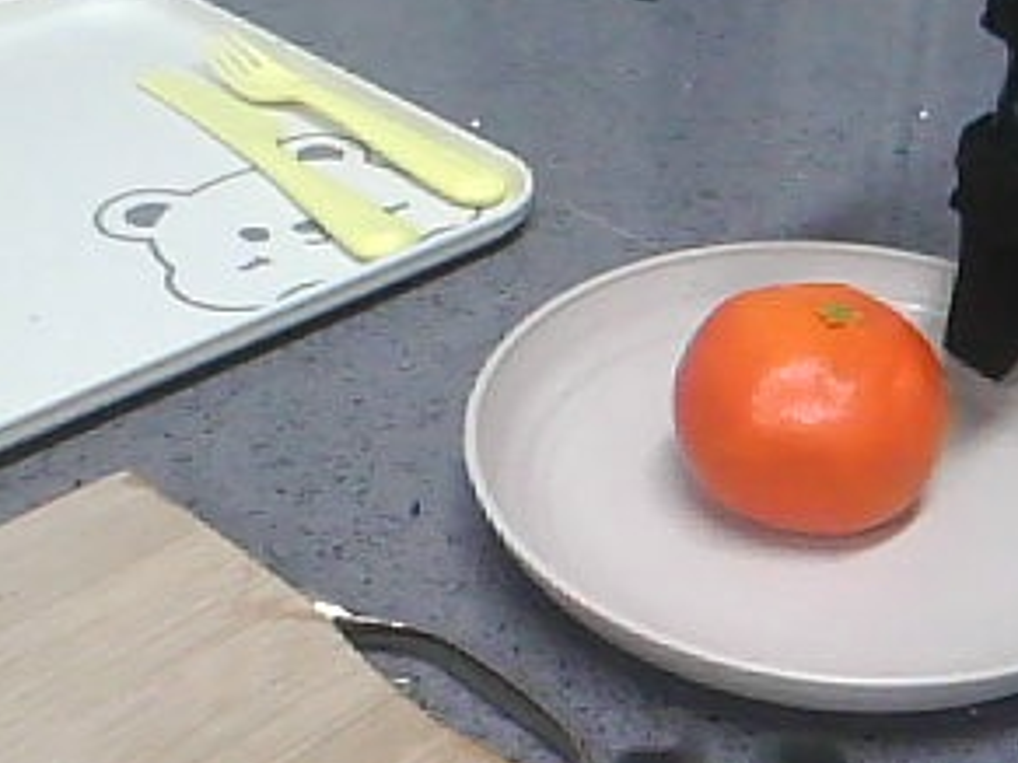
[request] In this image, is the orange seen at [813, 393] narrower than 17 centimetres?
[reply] Yes.
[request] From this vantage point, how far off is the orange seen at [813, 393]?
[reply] The camera is 0.427 metres from the orange seen at [813, 393].
